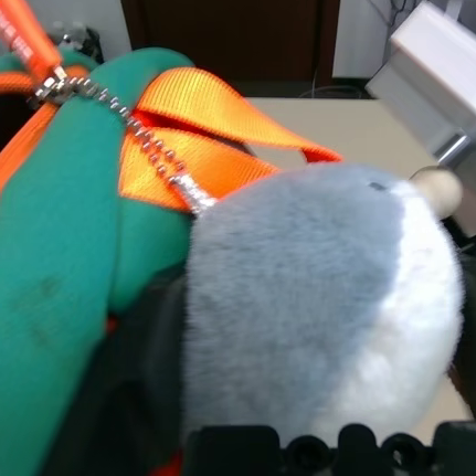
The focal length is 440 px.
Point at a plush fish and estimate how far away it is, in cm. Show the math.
Position in the image: (325, 294)
Edge pixels: (188, 297), (459, 311)
Apparent size = sqrt((459 - 188)**2 + (311 - 297)**2) = 271 px
Actual size ~ 5.8 cm
Depth = focal length * actual size / apparent size = 440 * 5.8 / 271 = 9.4 cm
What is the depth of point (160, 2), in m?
1.833
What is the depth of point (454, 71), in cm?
11.0
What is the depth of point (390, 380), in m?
0.087
